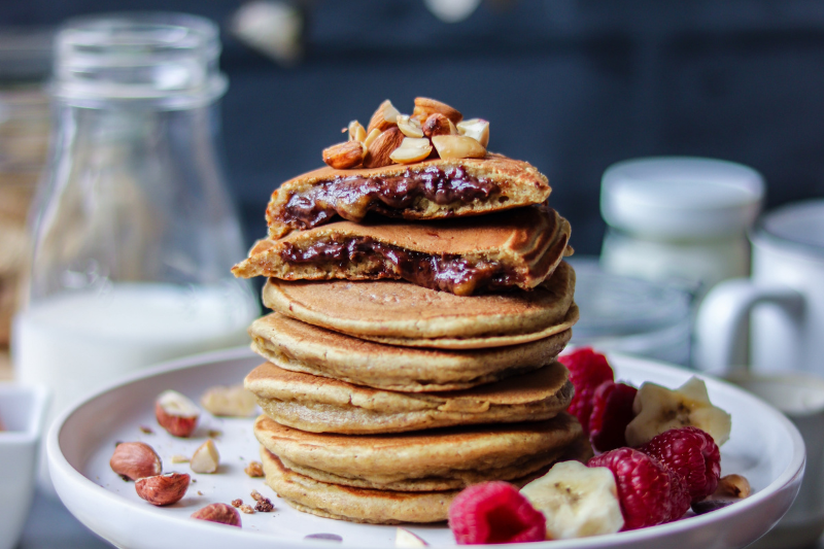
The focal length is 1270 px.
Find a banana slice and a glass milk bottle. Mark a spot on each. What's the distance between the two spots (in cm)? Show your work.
Banana slice: pixel (676, 412), depth ~ 36.2 cm
Glass milk bottle: pixel (130, 208), depth ~ 51.3 cm
Difference in the image plane ~ 20.0 cm
Depth difference = 51.3 - 36.2 = 15.1 cm
Straight-line distance = sqrt(difference in the image plane**2 + depth difference**2) = sqrt(20.0**2 + 15.1**2) = 25.1 cm
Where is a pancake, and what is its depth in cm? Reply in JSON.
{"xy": [423, 251], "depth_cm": 32.9}
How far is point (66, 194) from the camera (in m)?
0.51
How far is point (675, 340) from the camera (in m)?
0.49
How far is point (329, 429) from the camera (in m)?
0.33
